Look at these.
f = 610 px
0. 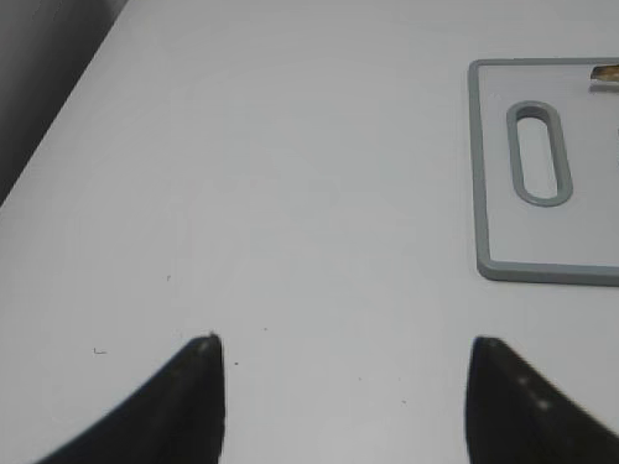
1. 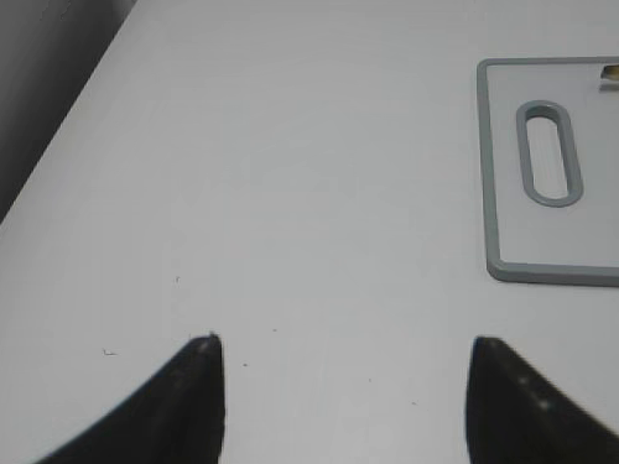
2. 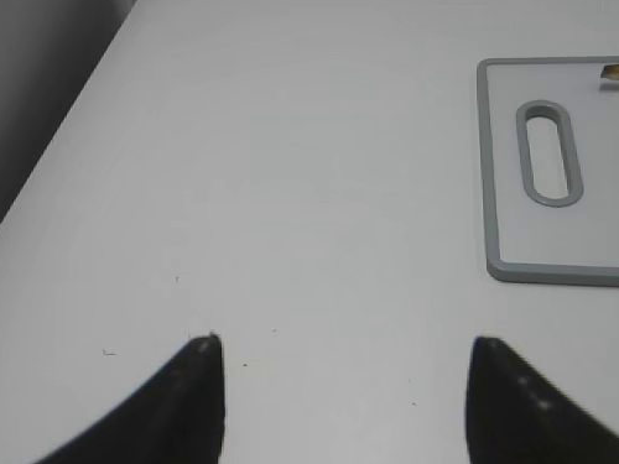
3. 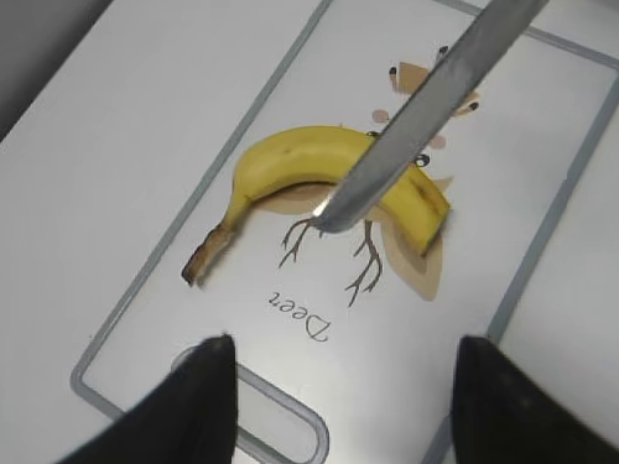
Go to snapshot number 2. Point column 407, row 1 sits 60.9 centimetres from the camera.
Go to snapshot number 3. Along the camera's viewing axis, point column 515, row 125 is 39.7 centimetres out.
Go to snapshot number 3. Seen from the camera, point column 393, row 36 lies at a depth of 43.1 centimetres.
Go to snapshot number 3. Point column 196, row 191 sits 42.6 centimetres from the camera.
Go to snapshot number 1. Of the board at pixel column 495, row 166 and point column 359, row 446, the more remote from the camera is the board at pixel column 495, row 166.
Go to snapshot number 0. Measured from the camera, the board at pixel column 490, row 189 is 43.7 centimetres away.
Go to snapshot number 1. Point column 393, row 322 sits 38.4 centimetres from the camera.
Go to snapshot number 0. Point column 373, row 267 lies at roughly 41.2 centimetres from the camera.
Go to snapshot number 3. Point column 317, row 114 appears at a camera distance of 42.5 centimetres.
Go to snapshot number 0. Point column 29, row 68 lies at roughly 59.4 centimetres from the camera.
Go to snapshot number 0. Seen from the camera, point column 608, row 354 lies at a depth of 35.1 centimetres.
